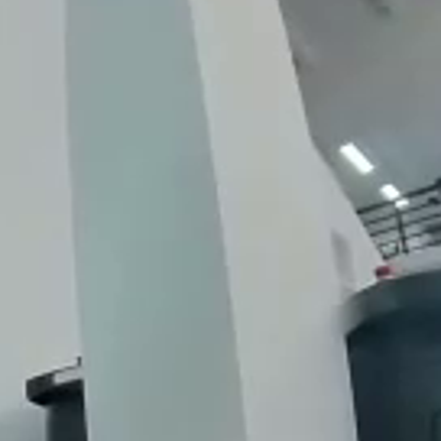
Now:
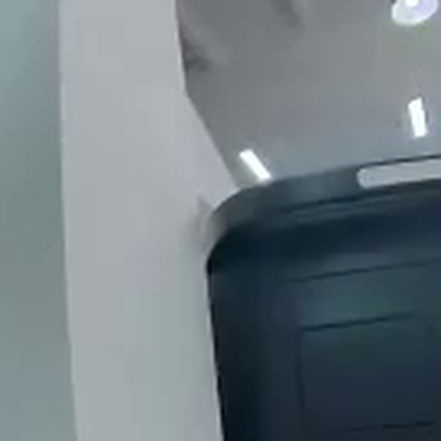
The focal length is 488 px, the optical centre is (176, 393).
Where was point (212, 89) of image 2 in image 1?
[308, 88]
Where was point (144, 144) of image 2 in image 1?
[292, 258]
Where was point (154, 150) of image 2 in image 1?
[300, 260]
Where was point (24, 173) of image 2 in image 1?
[197, 317]
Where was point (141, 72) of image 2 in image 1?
[282, 181]
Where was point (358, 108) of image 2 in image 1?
out of view
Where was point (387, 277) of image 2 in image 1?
out of view
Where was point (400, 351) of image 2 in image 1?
out of view
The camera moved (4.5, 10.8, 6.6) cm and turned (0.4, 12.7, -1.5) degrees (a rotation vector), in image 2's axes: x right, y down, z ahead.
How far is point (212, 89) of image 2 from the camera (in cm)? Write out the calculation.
In image 1: (308, 88)
Lens distortion: too large to triangulate
Depth ≈ 500.1 cm
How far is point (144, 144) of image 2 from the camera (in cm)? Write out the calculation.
In image 1: (292, 258)
Lens distortion: too large to triangulate
Depth ≈ 45.2 cm
